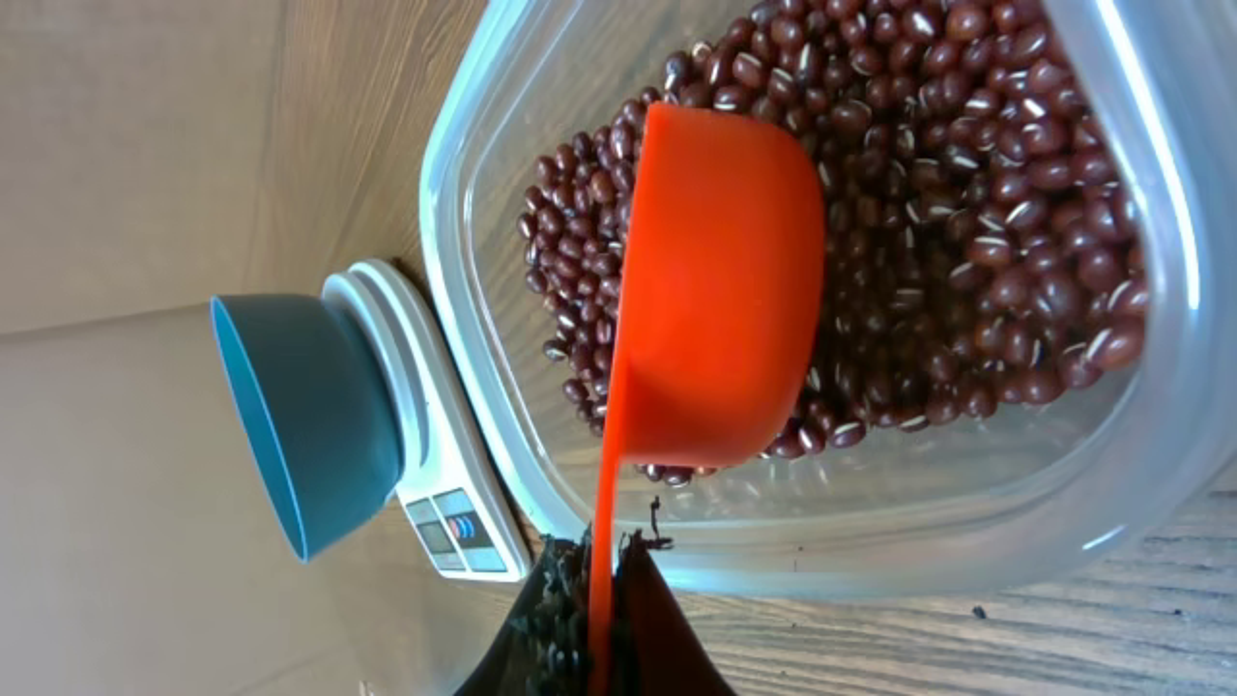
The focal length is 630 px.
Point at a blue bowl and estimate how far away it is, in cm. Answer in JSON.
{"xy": [312, 399], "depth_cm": 32.0}
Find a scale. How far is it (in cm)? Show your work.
Position in the image: (449, 492)
Edges: (359, 264), (484, 578)
Apparent size = √((484 − 359)² + (578 − 264)²) = 338 px
Real size ≈ 21.0 cm
Depth = focal length × real size / apparent size = 630 × 21.0 / 338 = 39.1 cm
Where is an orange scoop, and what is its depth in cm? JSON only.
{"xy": [723, 267], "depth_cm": 9.4}
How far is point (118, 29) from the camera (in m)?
0.434
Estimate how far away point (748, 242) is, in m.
0.094
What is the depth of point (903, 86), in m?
0.112
